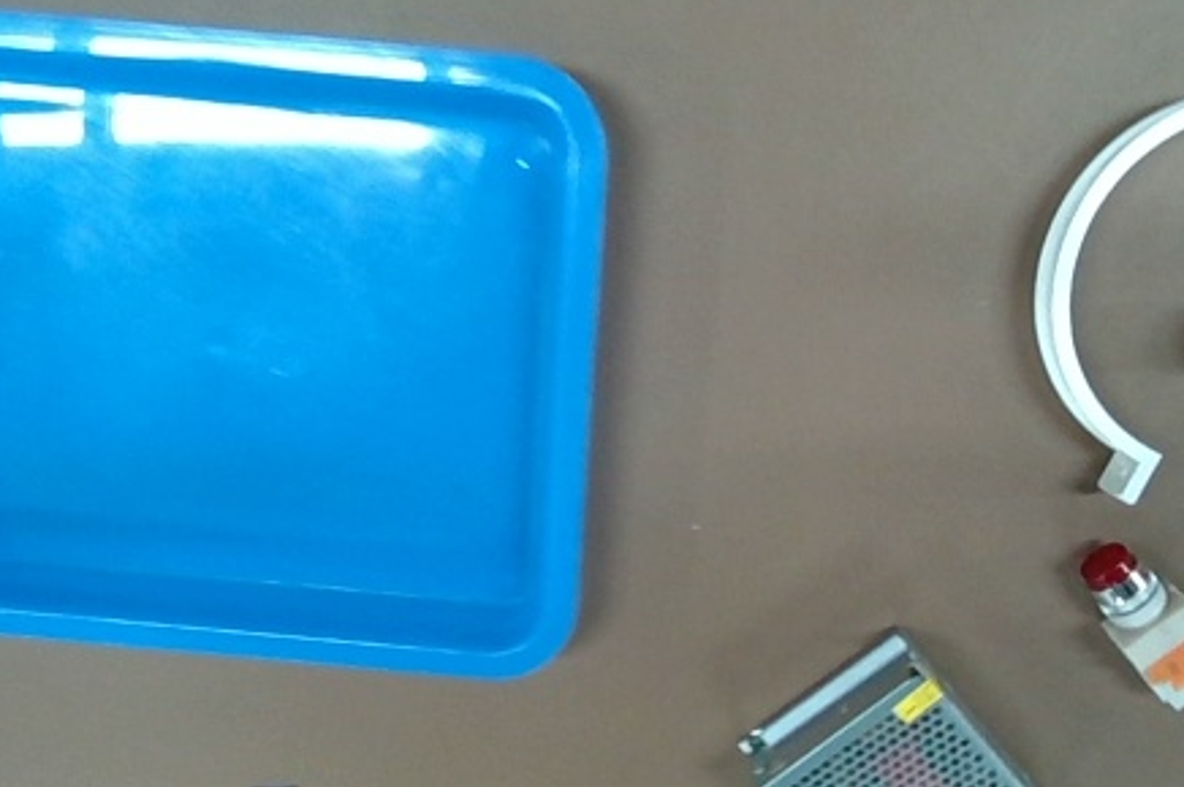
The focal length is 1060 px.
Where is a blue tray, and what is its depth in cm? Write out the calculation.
Position in the image: (202, 327)
Opposite edges: (162, 644), (213, 30)
Size in pixels = sqrt((213 - 162)^2 + (644 - 30)^2) = 616 px
True size ≈ 26.3 cm
Depth = focal length * true size / size in pixels = 1060 * 26.3 / 616 = 45.3 cm
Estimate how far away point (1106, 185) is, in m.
0.419
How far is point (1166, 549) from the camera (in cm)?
48.7
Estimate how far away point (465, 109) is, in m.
0.426
